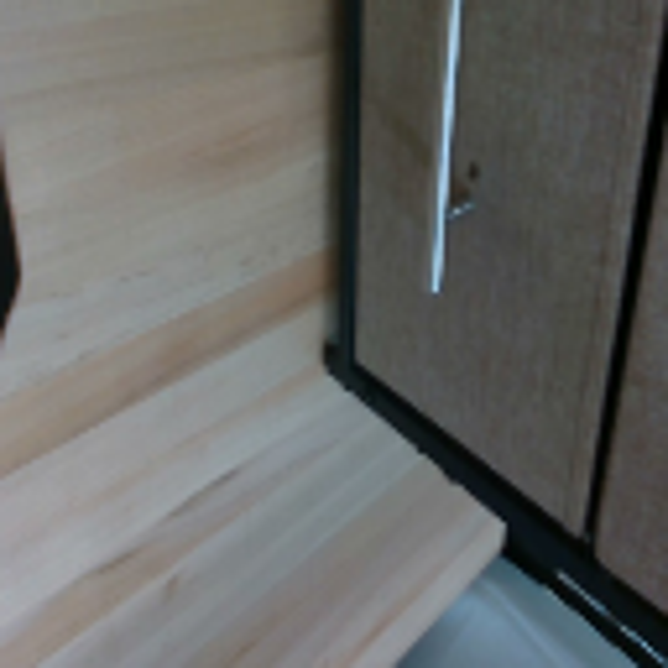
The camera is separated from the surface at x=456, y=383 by 17.6 inches.
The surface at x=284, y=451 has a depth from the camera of 21.7 inches.
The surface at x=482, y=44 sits 15.0 inches from the camera.
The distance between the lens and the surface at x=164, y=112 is 15.9 inches.
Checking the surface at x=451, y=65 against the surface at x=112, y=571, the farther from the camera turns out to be the surface at x=112, y=571.
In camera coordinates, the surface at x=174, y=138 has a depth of 16.2 inches.
